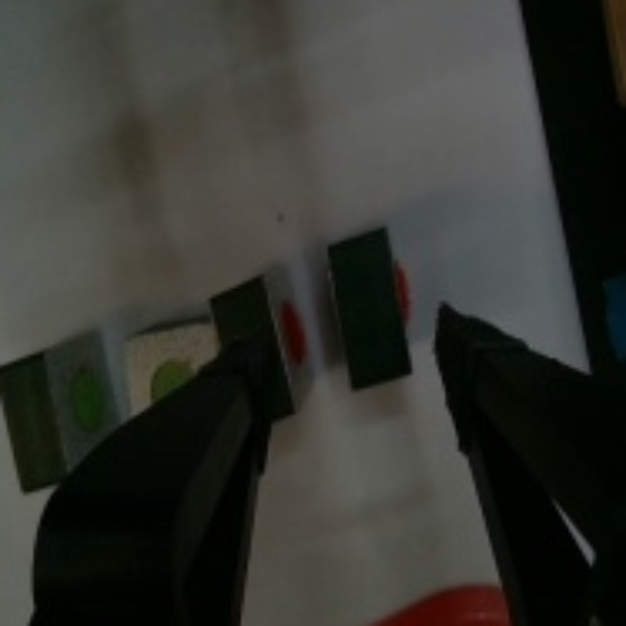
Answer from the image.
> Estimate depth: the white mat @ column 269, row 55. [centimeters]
21.0cm
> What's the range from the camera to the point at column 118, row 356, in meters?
0.226m
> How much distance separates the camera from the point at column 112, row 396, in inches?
8.9in
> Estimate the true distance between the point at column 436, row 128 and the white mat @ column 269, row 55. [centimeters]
7.1cm
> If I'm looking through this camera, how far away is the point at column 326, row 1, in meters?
0.206m
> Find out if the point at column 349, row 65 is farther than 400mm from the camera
no
